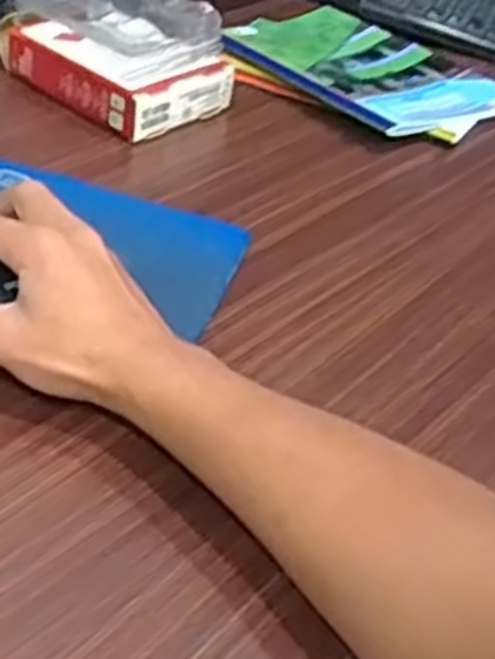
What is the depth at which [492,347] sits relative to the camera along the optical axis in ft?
1.96

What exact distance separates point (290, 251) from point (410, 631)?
29.5cm

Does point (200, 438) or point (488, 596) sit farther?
point (200, 438)

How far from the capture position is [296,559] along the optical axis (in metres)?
0.40

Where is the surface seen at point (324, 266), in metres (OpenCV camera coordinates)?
(0.045, -0.039, 0.620)

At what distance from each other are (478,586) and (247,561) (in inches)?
4.06

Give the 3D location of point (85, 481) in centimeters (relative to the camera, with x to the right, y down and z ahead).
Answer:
(-7.2, 6.7, 45.4)

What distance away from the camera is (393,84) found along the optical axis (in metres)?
0.83

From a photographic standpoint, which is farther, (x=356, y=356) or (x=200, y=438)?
(x=356, y=356)

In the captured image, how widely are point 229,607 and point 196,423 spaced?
0.240 ft

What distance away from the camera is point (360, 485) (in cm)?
39.9

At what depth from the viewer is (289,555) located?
0.41 metres

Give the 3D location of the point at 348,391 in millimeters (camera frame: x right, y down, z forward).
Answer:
(51, 31, 542)

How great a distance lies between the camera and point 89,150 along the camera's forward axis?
0.73 m

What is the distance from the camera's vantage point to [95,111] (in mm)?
724

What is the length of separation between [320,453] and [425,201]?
1.140 feet

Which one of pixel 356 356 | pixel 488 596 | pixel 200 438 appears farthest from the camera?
pixel 356 356

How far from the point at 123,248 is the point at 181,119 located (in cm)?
16.7

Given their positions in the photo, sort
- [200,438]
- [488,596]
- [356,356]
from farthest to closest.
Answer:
[356,356], [200,438], [488,596]

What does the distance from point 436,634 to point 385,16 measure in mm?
704

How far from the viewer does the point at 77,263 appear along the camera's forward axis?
474mm

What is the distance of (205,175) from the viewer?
2.373 ft
